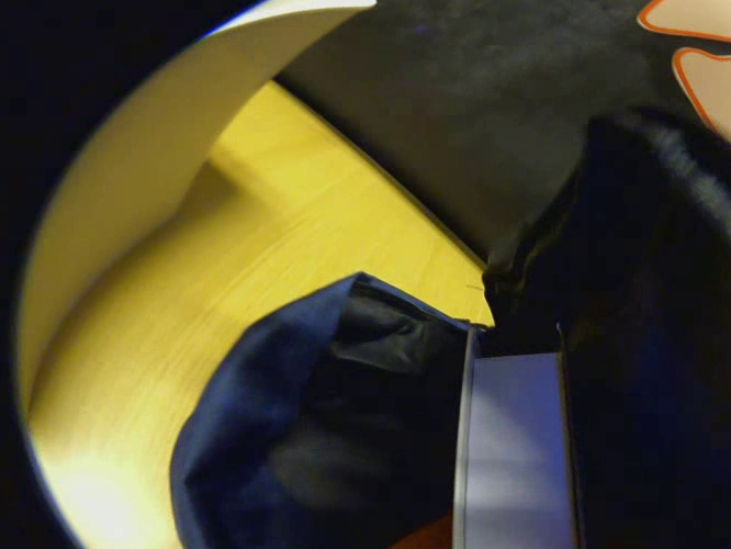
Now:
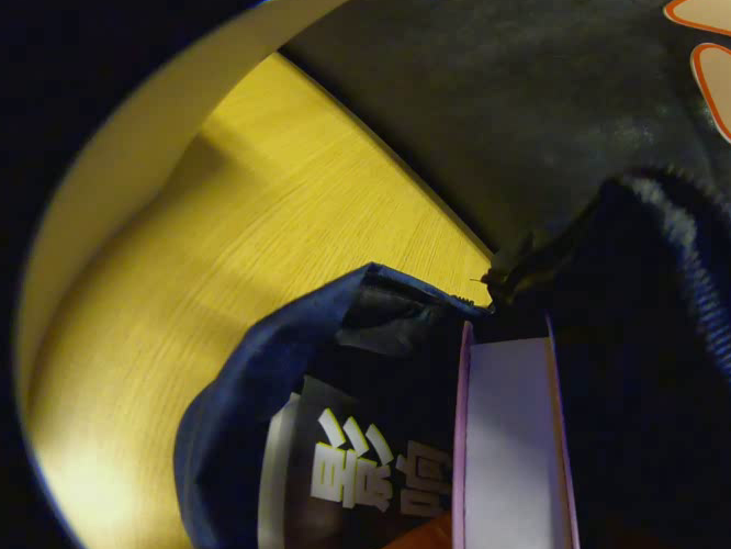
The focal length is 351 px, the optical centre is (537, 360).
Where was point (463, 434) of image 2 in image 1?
moved
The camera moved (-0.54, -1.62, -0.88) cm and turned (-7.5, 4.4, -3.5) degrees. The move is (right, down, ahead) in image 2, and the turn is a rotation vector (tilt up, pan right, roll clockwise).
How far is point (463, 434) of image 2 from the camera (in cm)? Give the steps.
Same point in image 1: it moved, so can't triangulate
Depth by eye ≈ 8.8 cm
